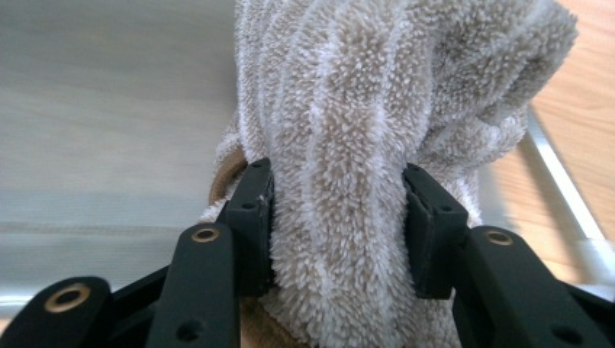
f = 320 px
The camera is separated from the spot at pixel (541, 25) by 7.6 centimetres.
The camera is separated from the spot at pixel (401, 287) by 7.6 centimetres.
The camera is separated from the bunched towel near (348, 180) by 7.5 centimetres.
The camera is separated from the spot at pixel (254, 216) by 7.2 centimetres.
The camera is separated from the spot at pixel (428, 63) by 7.8 centimetres.
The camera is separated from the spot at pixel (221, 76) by 15.7 centimetres.
